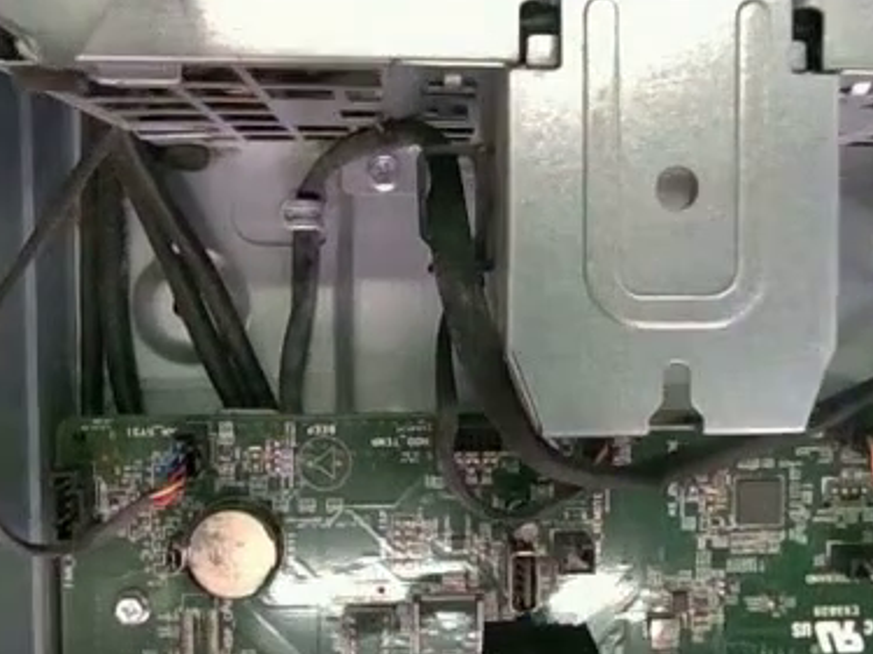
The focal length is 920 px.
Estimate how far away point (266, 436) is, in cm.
21.5
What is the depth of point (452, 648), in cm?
22.0
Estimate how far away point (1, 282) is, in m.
0.180
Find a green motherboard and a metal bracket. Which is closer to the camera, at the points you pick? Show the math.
Green motherboard: pixel (771, 592), depth ≈ 22.5 cm
Metal bracket: pixel (666, 166), depth ≈ 13.3 cm
Depths: 13.3 < 22.5
Closer to the camera: metal bracket
